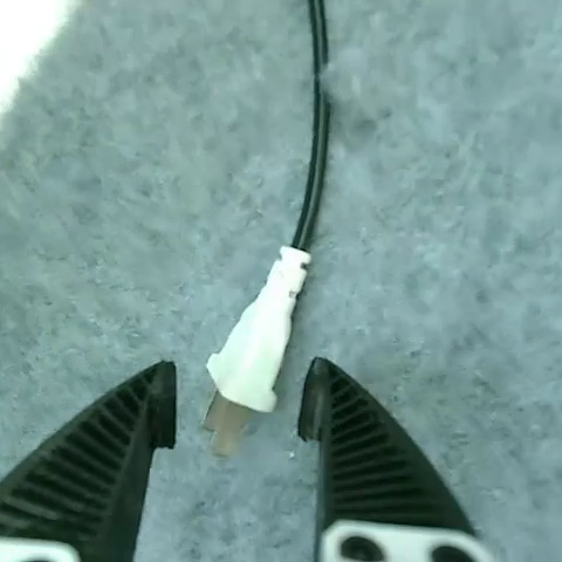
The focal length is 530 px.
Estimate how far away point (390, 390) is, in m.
0.14
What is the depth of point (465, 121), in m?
0.12
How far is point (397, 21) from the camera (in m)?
0.12
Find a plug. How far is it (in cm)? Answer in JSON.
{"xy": [244, 369], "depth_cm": 12.8}
